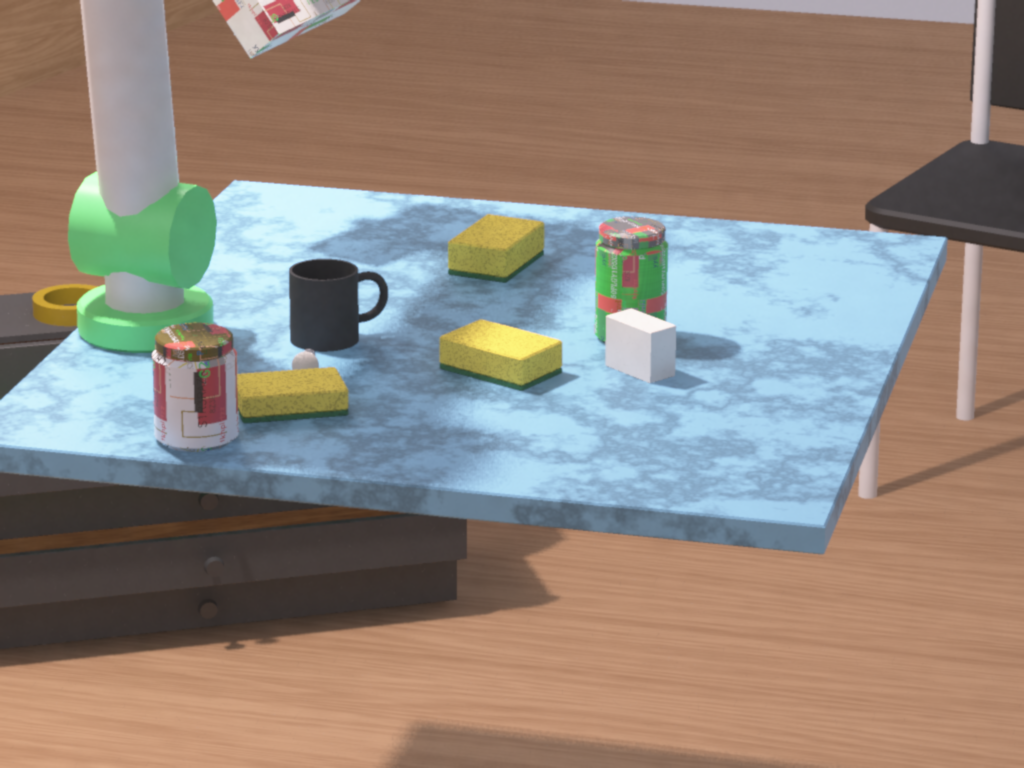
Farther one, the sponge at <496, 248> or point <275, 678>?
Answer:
Point <275, 678>
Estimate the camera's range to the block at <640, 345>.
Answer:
373 centimetres
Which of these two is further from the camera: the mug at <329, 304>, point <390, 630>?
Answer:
Point <390, 630>
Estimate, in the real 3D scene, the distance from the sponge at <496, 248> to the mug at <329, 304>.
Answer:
29 centimetres
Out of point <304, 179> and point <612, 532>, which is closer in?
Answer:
Point <612, 532>
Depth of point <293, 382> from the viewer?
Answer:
365 centimetres
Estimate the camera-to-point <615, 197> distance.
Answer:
688 centimetres
